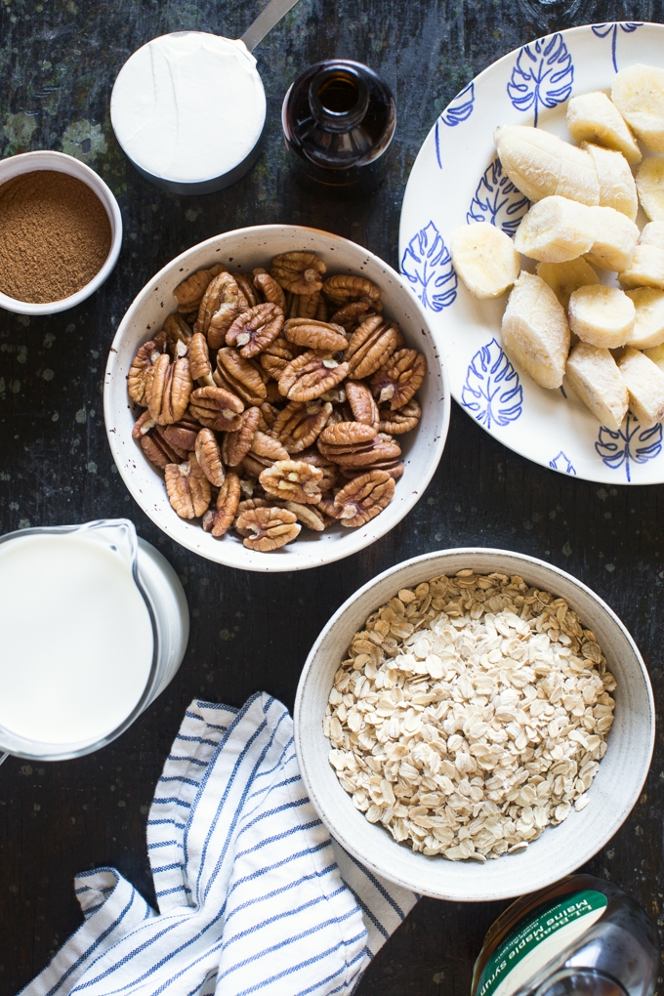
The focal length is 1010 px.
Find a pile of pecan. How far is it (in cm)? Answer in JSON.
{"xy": [276, 401], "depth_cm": 48.3}
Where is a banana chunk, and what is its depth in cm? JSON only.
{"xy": [537, 331], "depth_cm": 48.2}
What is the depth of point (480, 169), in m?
0.501
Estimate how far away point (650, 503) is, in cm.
53.5
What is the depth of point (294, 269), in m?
0.473
